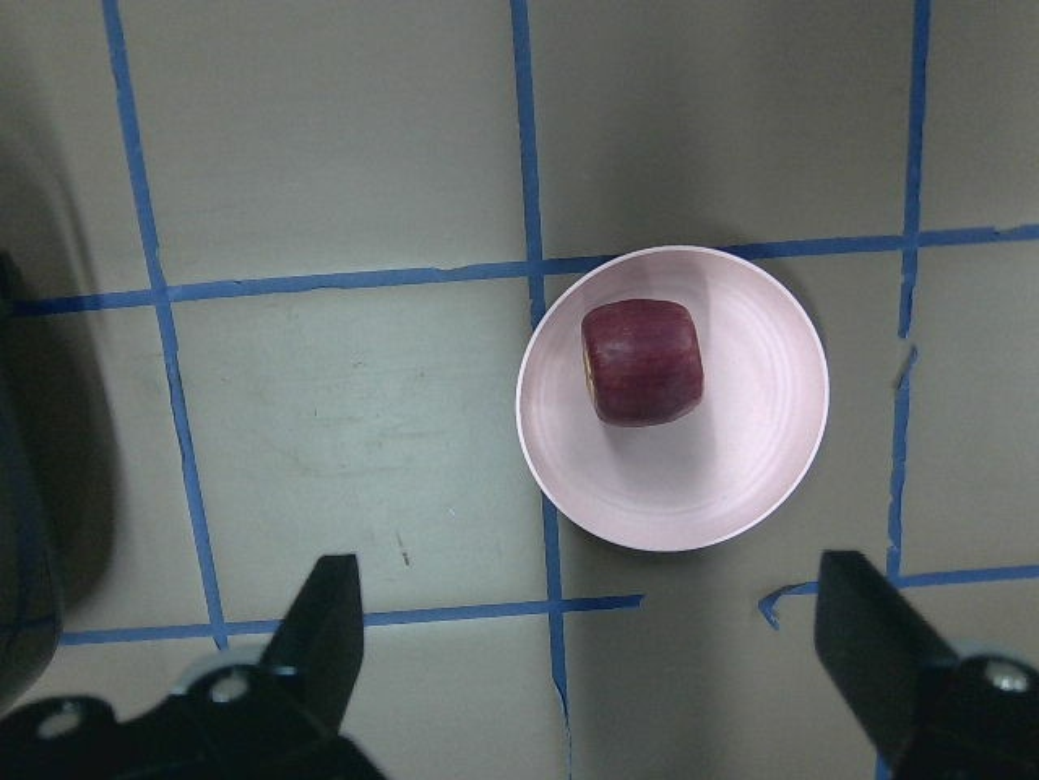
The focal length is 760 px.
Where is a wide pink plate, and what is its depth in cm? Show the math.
Location: (687, 483)
Edge pixels: (517, 398), (827, 398)
Size in the image = 827 - 517 = 310 px
True size ≈ 19.5 cm
Distance from the camera = focal length × true size / size in the image = 760 × 19.5 / 310 = 47.8 cm
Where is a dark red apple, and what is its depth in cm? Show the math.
Location: (643, 369)
Edge pixels: (634, 300), (651, 424)
Size in the image = √((651 - 634)² + (424 - 300)²) = 125 px
True size ≈ 7.1 cm
Distance from the camera = focal length × true size / size in the image = 760 × 7.1 / 125 = 43.2 cm
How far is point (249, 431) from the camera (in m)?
0.503
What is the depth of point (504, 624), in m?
0.539
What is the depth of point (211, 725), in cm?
9.1
